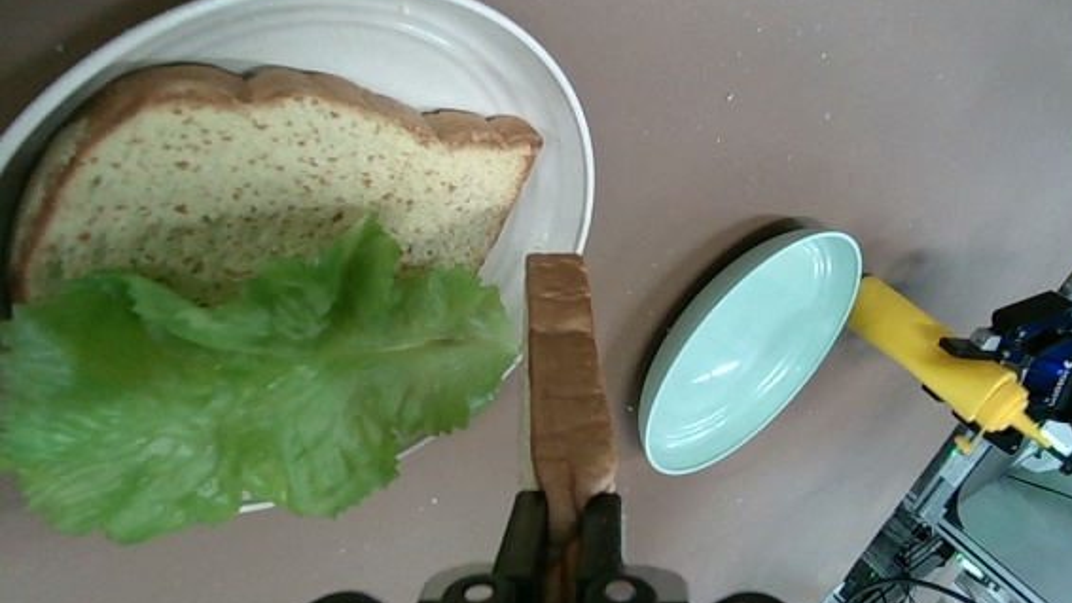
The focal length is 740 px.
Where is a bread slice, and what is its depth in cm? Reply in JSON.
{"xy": [192, 173], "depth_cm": 19.6}
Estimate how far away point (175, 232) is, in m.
0.201
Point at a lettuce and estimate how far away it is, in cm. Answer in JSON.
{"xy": [158, 410], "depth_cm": 20.0}
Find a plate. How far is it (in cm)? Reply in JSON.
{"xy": [750, 338], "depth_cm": 52.3}
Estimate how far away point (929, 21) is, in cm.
45.3
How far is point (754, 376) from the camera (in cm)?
55.8
